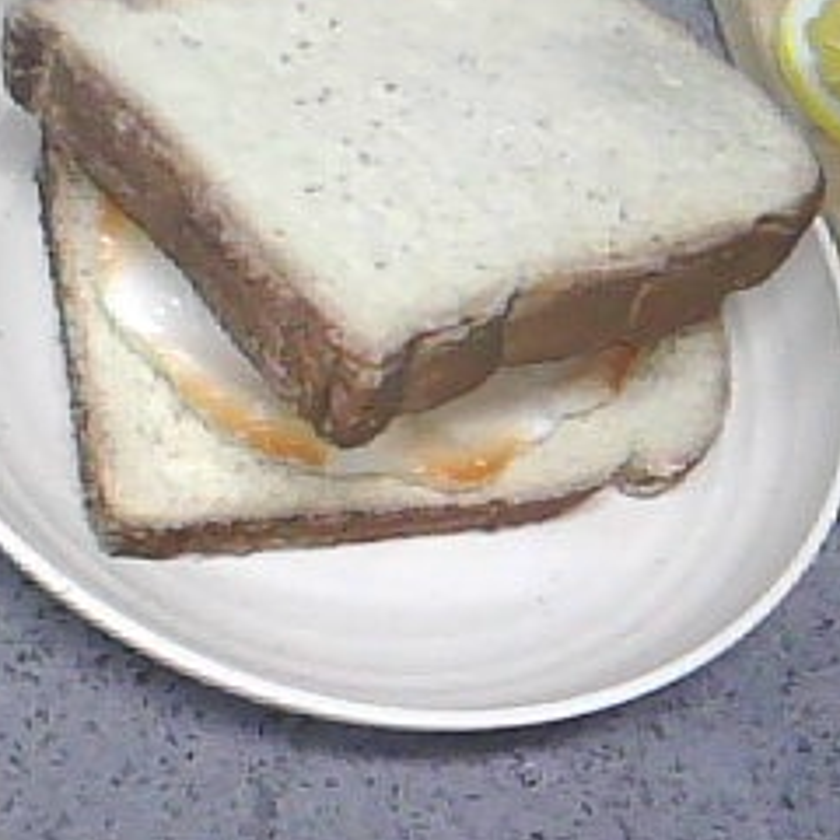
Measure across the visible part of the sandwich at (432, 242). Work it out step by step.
Actual span: about 14.8 cm
Edges: (53, 280), (816, 204)
Apparent span = sqrt((816 - 53)^2 + (280 - 204)^2) = 767 px
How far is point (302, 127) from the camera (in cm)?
29.7
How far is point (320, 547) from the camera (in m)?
0.31
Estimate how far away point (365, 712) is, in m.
0.27
